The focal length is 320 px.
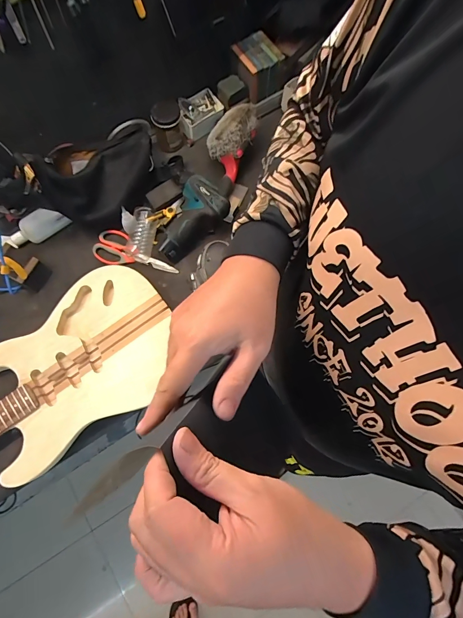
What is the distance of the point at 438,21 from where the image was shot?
199 mm

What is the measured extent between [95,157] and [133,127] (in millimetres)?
113

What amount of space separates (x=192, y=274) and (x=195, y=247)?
0.225ft

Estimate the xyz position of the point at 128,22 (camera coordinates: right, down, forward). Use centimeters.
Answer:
(-19.4, -51.3, 61.2)

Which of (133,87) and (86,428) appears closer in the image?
(86,428)

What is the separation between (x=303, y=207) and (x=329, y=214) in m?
0.082

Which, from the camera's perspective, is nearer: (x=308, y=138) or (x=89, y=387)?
(x=308, y=138)

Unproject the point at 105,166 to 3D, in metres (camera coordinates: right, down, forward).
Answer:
(-0.273, -0.296, 0.683)

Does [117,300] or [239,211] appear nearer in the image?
[117,300]

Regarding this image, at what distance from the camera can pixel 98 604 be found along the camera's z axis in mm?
1093

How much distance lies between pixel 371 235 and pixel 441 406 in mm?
124

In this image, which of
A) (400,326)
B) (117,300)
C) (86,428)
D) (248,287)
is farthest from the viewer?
(117,300)

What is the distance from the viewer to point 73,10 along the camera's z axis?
54.7cm

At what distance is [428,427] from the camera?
228mm

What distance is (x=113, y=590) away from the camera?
1113 millimetres

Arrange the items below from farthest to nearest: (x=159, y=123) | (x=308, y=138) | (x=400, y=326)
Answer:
(x=159, y=123) > (x=308, y=138) > (x=400, y=326)

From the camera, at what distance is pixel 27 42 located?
0.552 metres

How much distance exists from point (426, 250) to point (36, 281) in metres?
0.751

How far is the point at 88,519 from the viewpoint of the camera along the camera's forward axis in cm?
119.5

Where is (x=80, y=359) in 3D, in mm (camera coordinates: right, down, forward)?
(-321, 110, 639)

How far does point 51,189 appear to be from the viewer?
63.8cm

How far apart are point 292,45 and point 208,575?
96.5cm

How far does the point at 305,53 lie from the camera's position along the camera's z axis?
0.793 m
